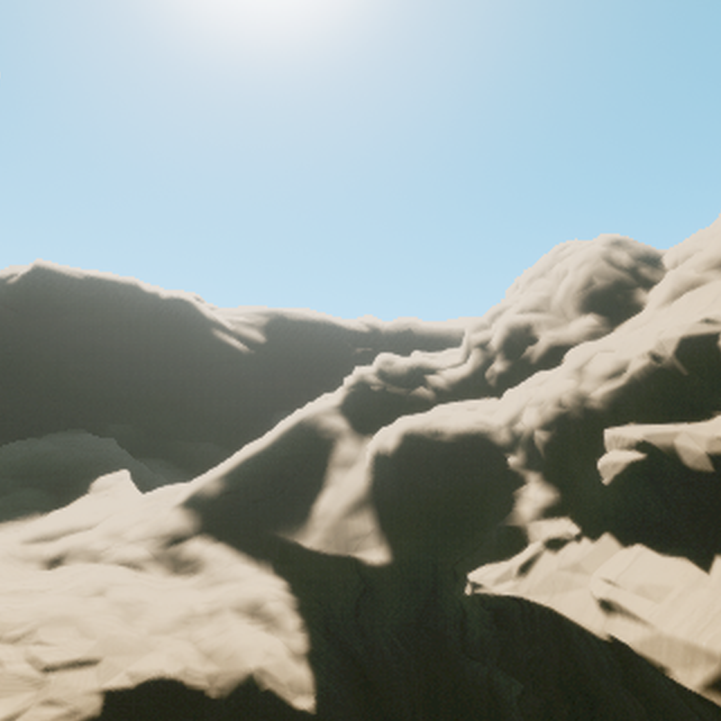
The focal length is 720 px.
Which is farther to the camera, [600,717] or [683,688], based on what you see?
[600,717]

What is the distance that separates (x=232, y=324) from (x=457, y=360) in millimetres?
25991

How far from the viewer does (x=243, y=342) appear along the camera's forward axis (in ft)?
184

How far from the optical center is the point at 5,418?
44764mm

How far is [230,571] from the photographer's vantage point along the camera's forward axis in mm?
26250

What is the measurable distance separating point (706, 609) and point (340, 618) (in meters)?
14.9

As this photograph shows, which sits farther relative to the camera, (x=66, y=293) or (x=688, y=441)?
(x=66, y=293)

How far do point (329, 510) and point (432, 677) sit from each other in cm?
687

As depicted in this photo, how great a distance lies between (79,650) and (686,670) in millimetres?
16030

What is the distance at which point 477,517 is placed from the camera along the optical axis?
24.9 meters

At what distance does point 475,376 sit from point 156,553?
15.4 meters

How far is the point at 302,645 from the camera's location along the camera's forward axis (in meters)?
23.5

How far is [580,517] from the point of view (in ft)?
67.0

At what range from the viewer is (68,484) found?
116 feet

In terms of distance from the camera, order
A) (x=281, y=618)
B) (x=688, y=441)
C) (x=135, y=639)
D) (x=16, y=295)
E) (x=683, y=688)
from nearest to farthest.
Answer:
1. (x=683, y=688)
2. (x=688, y=441)
3. (x=135, y=639)
4. (x=281, y=618)
5. (x=16, y=295)

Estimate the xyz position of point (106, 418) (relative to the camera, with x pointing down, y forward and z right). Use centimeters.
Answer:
(361, 4838, -1660)

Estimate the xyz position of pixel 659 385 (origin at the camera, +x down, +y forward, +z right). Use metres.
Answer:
(0.61, 19.58, 8.20)

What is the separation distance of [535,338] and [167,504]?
1688 centimetres

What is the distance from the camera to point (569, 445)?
72.5 feet

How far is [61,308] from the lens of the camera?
47254 millimetres

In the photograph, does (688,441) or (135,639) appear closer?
(688,441)

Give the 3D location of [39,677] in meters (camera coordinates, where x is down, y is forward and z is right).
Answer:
(8.22, 20.13, -8.42)

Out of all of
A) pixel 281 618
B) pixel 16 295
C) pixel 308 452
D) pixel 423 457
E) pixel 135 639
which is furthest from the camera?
pixel 16 295
